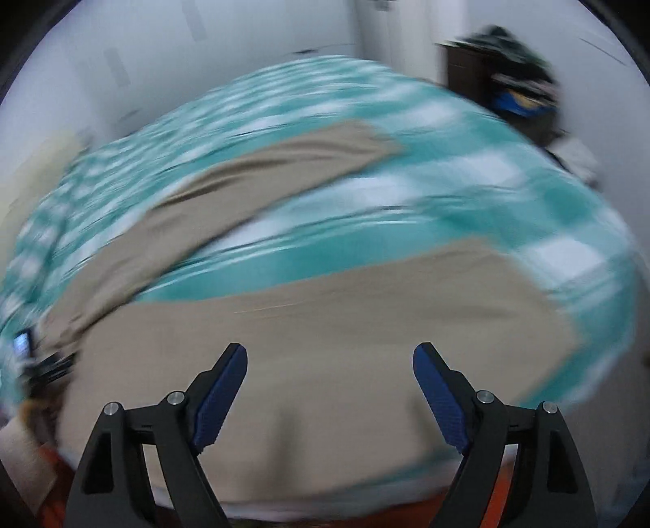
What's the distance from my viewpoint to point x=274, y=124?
Approx. 0.484 meters
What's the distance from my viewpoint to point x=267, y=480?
Approx. 0.135 meters
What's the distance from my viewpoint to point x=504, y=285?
Approx. 0.177 meters
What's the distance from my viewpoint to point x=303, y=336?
Approx. 0.204 meters
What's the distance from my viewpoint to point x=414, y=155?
Approx. 0.328 meters
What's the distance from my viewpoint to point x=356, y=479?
Approx. 0.125 meters
